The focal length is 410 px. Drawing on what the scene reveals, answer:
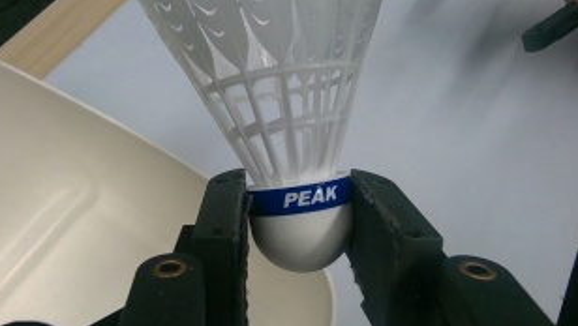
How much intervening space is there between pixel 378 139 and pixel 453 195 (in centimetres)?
8.1

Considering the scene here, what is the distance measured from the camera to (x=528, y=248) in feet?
1.108

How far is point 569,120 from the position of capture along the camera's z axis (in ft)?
1.306

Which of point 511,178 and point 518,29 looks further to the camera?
point 518,29

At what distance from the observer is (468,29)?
1.475ft

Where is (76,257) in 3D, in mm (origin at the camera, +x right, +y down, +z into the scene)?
(-171, 76, 311)

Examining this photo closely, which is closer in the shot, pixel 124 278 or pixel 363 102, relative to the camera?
pixel 124 278

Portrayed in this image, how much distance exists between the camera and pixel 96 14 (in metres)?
0.469

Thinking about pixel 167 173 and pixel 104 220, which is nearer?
pixel 167 173

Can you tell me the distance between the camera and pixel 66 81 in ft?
1.313

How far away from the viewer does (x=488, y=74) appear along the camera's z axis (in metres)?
0.422

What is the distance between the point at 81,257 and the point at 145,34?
9.71 inches

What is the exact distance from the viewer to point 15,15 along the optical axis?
1.389 m

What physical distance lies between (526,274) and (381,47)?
0.250 m

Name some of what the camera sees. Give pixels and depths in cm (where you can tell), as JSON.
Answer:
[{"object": "smooth glossy plastic bin", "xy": [36, 225], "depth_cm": 31.6}, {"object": "white plastic mesh shuttlecock", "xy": [278, 75]}]

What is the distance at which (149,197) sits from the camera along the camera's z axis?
0.289 metres

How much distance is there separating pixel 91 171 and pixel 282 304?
0.184 m

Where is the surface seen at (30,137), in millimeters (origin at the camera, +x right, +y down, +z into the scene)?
(-184, -18, 277)
